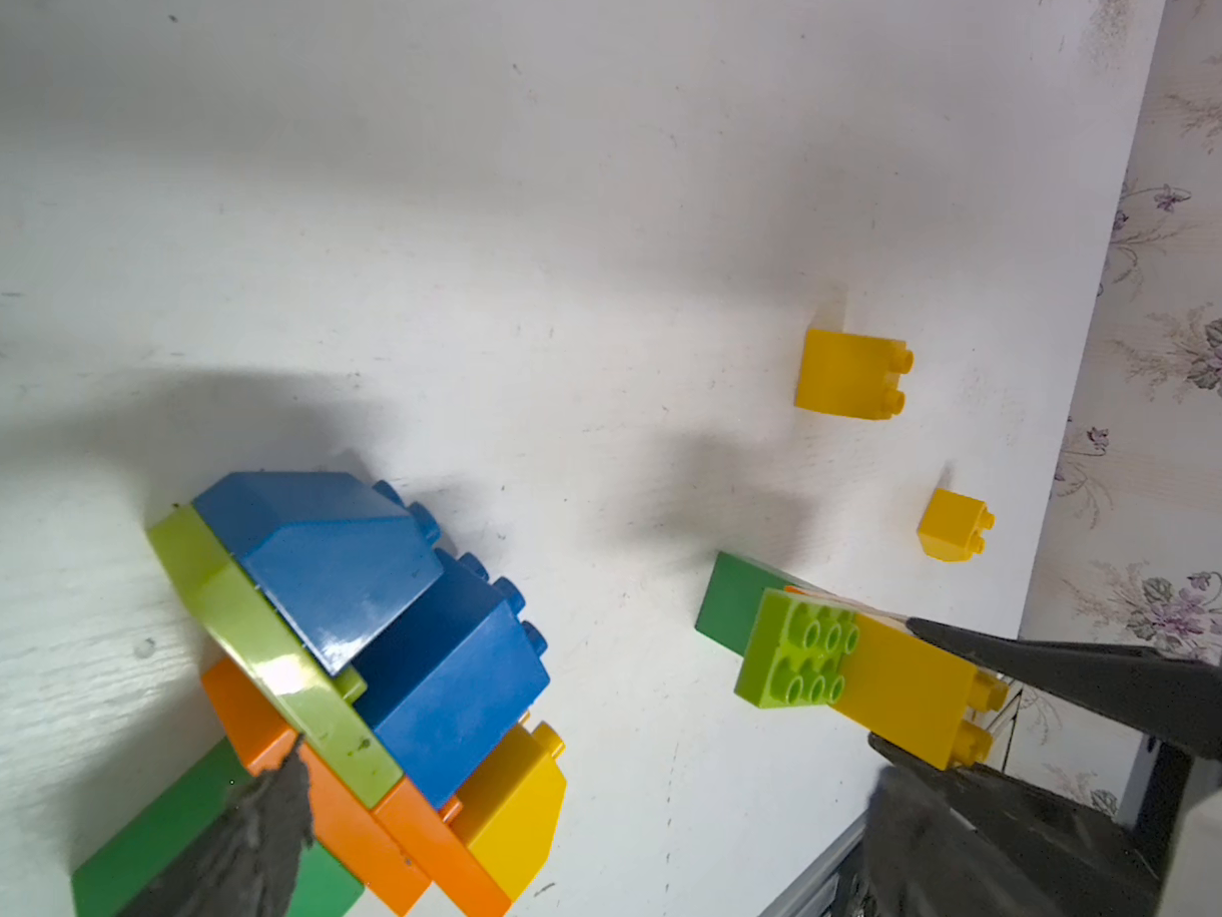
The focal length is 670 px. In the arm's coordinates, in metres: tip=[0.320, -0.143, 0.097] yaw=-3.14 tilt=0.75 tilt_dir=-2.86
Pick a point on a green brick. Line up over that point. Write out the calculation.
Green brick: at (729, 599)
Where the gripper would land: (394, 625)
Error right in the picture ≈ 0.150 m
Error up in the picture ≈ -0.060 m, ignoring height (the point only appears above the landing spot because of the viewpoint)
Picture right, in the arm's axes = (cos(yaw), sin(yaw)) = (cos(-3.14), sin(-3.14)) = (-1.000, -0.002)
Picture up, in the arm's axes = (-sin(yaw), cos(yaw)) = (0.002, -1.000)
Move = error right * picture right + error up * picture up = 0.150 * (-1.000, -0.002) + (-0.060) * (0.002, -1.000) = (-0.150, 0.060) m
Target = tip + move = (0.320, -0.143) + (-0.150, 0.060) = (0.170, -0.083) m
Distance to move = sqrt((-0.150)^2 + 0.060^2) = 0.162 m
Already lined up (within 0.02 m)? 0.162 >= 0.02, so no
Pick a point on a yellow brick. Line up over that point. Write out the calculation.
Yellow brick: at (905, 690)
Where the gripper would land: (394, 625)
Error right in the picture ≈ 0.154 m
Error up in the picture ≈ -0.065 m
Picture right, in the arm's axes = (cos(yaw), sin(yaw)) = (cos(-3.14), sin(-3.14)) = (-1.000, -0.002)
Picture up, in the arm's axes = (-sin(yaw), cos(yaw)) = (0.002, -1.000)
Move = error right * picture right + error up * picture up = 0.154 * (-1.000, -0.002) + (-0.065) * (0.002, -1.000) = (-0.154, 0.065) m
Target = tip + move = (0.320, -0.143) + (-0.154, 0.065) = (0.166, -0.078) m
Distance to move = sqrt((-0.154)^2 + 0.065^2) = 0.167 m
Already lined up (within 0.02 m)? 0.167 >= 0.02, so no
